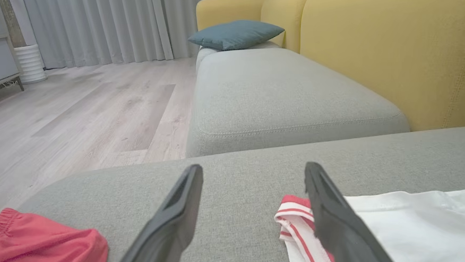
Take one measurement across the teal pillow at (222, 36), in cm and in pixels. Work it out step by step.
Physical span ≈ 65.9 cm
Edges: (188, 40), (284, 30)
Span in the image = √((284 − 188)² + (40 − 30)²) = 97 px
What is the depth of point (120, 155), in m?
1.207
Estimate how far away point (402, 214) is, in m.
0.226
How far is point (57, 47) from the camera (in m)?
3.257
